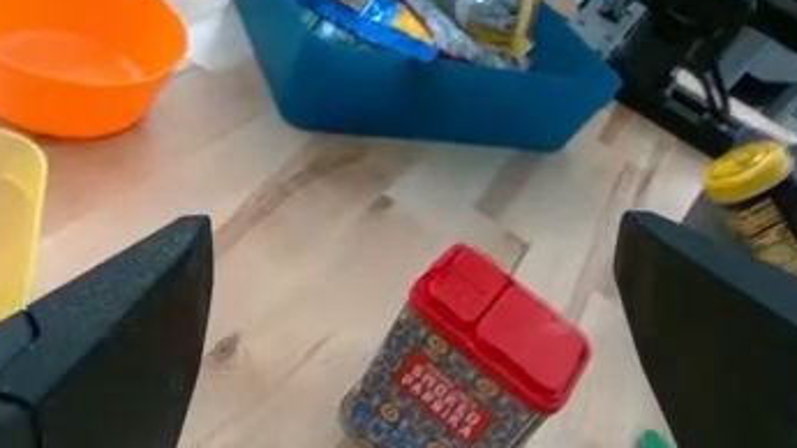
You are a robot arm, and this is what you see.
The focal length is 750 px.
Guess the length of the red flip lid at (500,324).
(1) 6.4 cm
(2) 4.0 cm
(1)
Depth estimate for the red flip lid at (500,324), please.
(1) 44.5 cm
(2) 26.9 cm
(2)
